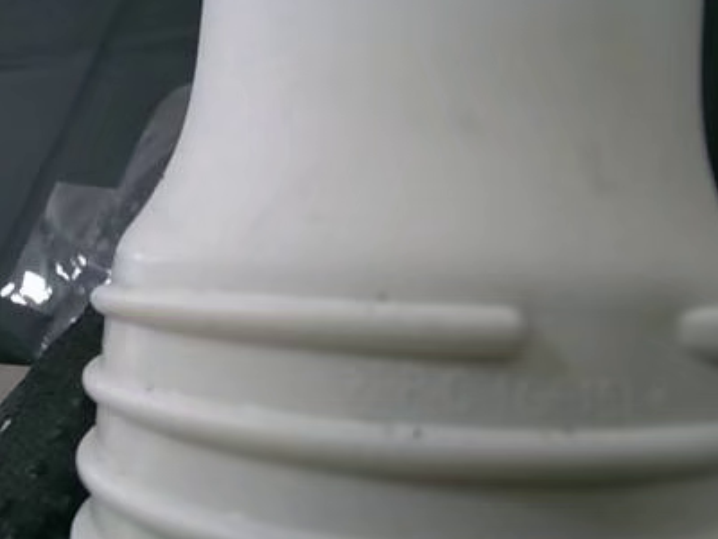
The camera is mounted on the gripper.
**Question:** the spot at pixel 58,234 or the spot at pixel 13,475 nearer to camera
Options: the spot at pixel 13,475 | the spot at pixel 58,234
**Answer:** the spot at pixel 13,475

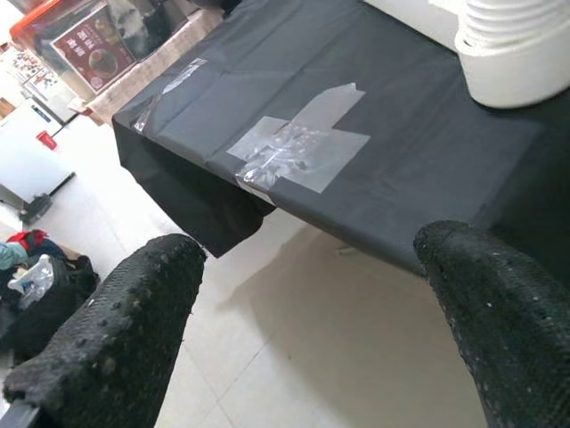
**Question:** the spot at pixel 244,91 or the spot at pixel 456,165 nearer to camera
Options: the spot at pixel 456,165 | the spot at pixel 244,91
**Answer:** the spot at pixel 456,165

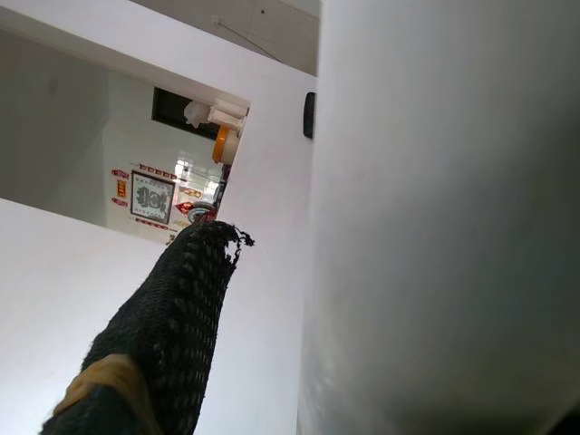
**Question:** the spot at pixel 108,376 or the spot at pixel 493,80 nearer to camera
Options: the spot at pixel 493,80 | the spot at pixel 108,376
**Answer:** the spot at pixel 108,376

